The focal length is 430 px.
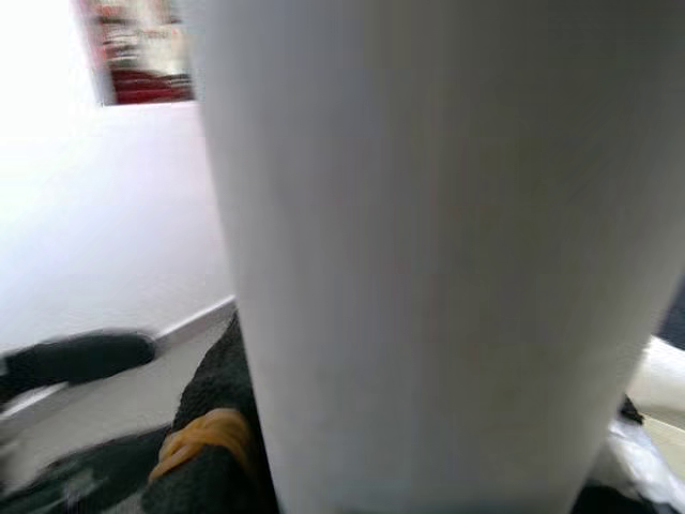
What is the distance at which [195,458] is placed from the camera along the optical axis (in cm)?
6.7

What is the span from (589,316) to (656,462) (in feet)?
0.117

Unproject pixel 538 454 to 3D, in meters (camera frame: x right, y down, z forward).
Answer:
(0.028, 0.029, 0.062)

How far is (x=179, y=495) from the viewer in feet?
0.210

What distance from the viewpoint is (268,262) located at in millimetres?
58

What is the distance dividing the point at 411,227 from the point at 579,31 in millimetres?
26

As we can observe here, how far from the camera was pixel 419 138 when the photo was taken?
48 millimetres

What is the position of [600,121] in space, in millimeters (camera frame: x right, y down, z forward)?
(28, -15, 47)

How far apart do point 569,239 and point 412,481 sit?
0.136ft

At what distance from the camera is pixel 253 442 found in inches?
2.83

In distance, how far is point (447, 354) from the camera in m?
0.055

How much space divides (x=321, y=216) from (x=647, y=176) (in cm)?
3.8

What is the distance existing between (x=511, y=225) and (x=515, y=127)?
0.036 ft

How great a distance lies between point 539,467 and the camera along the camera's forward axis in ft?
0.209

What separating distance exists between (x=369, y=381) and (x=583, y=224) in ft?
0.108

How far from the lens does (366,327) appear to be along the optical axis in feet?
0.181

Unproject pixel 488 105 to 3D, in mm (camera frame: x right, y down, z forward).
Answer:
(16, -16, 46)

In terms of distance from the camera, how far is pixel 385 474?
0.064m
